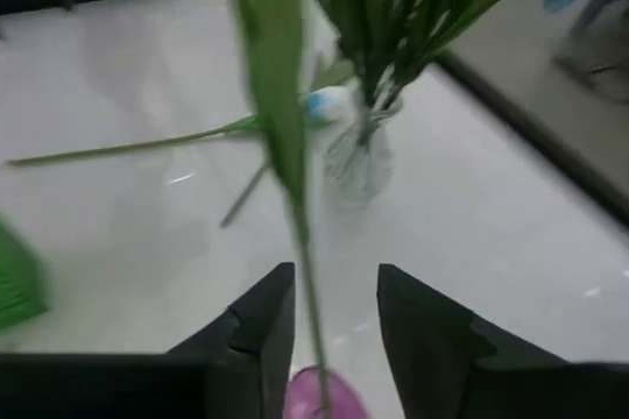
- Should I advise someone starting from the stem located at (104, 151) to search to the left in the image for the pink vase located at (303, 390)?
- No
- Is the stem located at (104, 151) in the direction the gripper goes when it moves left in the camera image?
- Yes
- If you cropped rows off the bottom of the photo one at a time, which of the pink vase located at (303, 390) or the stem located at (104, 151) would disappear first?
- The pink vase
